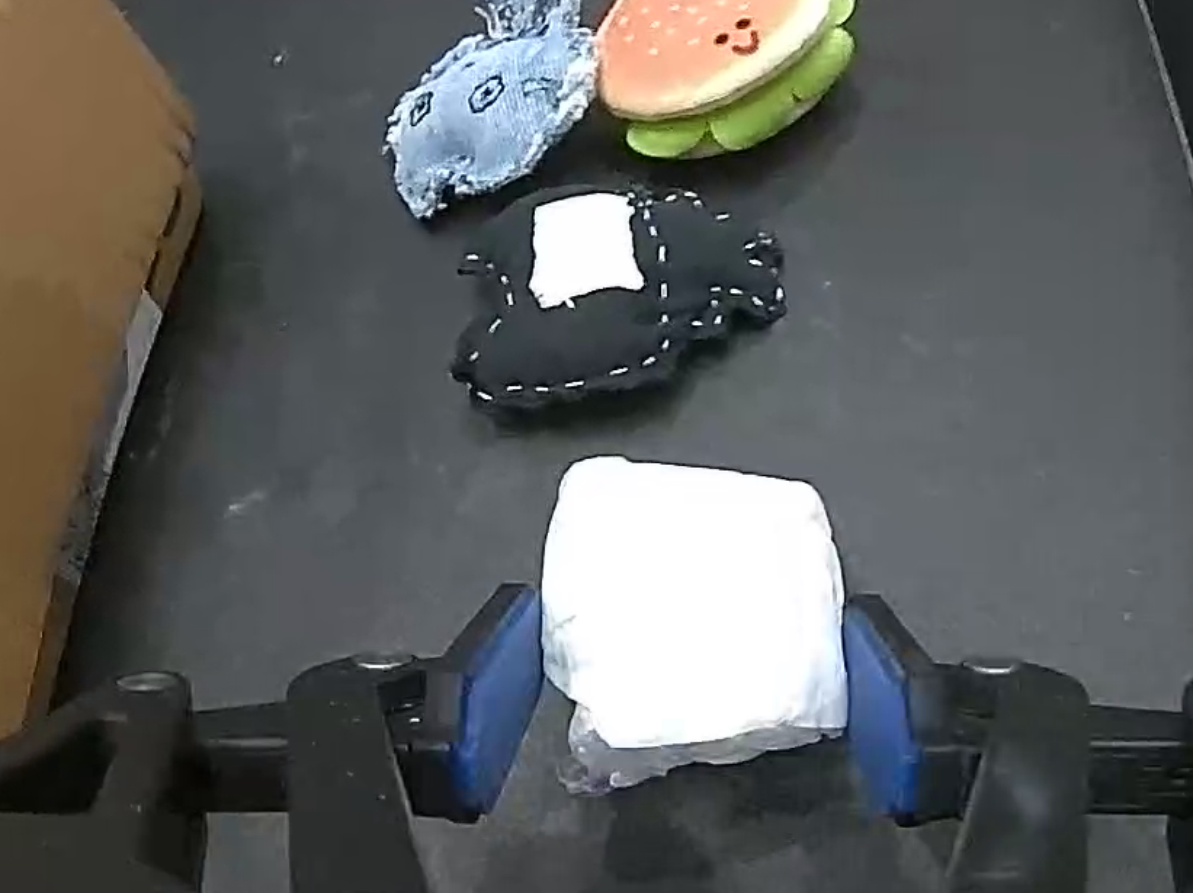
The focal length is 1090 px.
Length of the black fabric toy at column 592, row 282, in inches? I'd guess 2.5 inches.
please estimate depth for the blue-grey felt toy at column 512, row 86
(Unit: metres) Somewhere near 0.230 metres.
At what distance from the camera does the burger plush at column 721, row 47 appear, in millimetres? Estimated at 222 millimetres.
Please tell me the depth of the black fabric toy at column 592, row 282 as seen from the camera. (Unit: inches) 8.2 inches.
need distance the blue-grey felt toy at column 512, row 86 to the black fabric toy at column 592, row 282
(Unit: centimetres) About 5.3 centimetres, straight-line.
